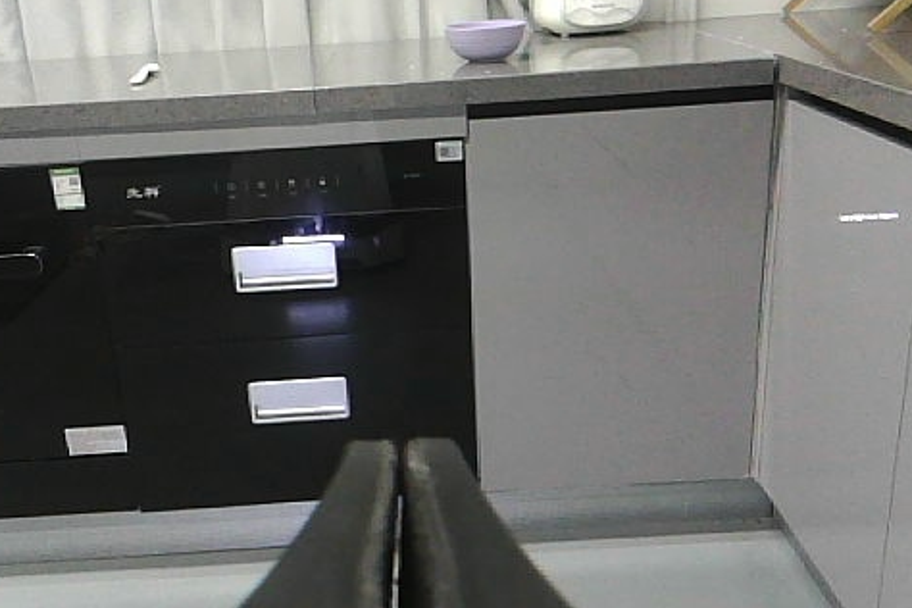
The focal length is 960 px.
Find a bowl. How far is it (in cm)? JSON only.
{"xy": [478, 41], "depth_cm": 152.7}
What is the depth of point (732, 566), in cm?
160.9
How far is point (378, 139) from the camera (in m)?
1.462
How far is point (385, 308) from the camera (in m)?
1.560
